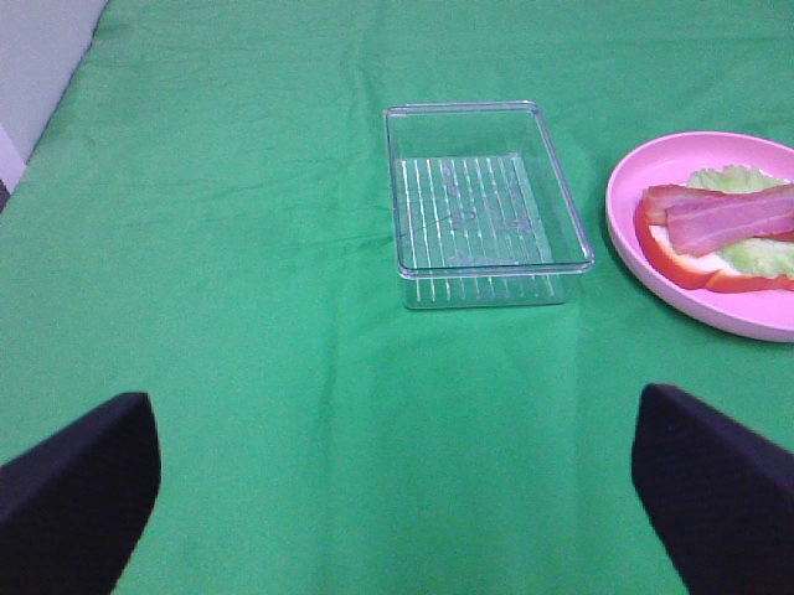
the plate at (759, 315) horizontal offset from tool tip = right 262 mm
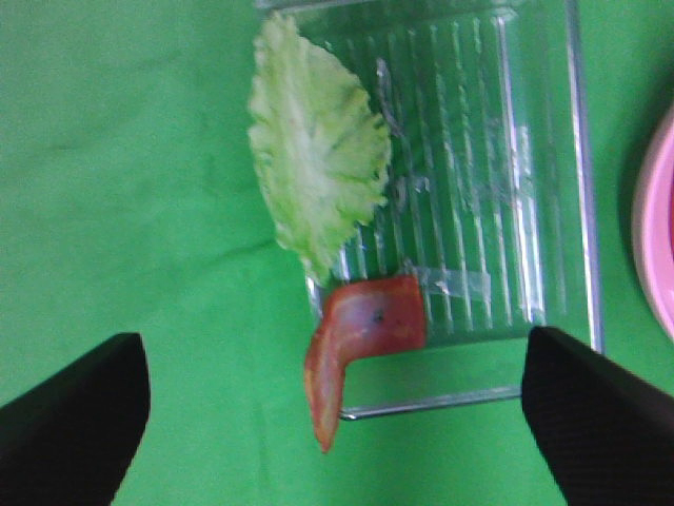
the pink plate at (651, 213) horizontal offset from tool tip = right 159 mm
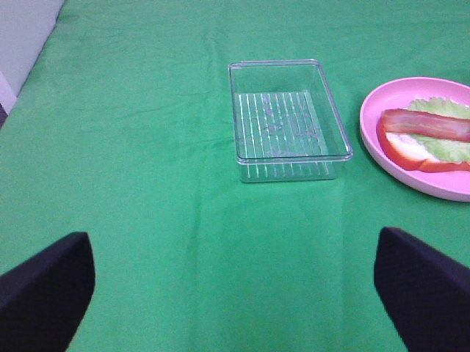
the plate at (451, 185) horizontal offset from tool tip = right 264 mm
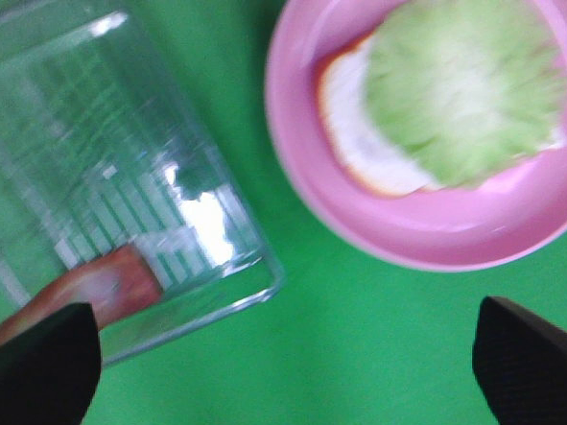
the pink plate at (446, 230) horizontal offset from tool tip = right 105 mm
